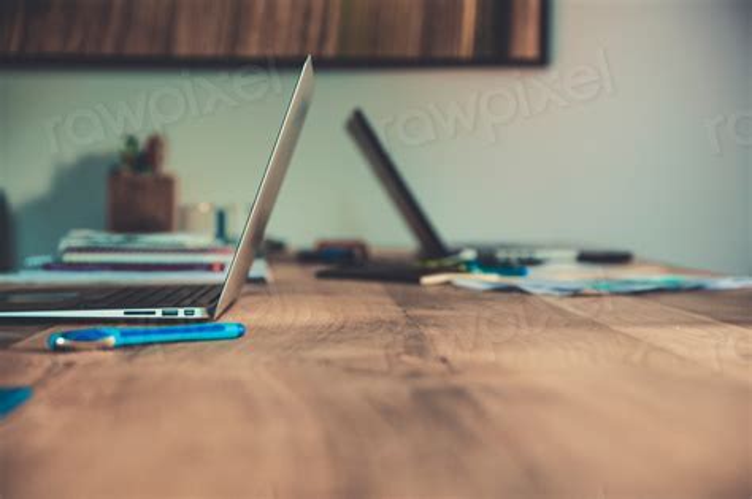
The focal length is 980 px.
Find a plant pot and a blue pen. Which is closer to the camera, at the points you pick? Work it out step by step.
Plant pot: at (141, 201), depth ≈ 127.4 cm
Blue pen: at (140, 336), depth ≈ 65.0 cm
Comparison: 65.0 < 127.4
Closer: blue pen
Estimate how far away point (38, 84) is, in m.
1.39
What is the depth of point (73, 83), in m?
1.39
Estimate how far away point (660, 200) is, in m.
1.42
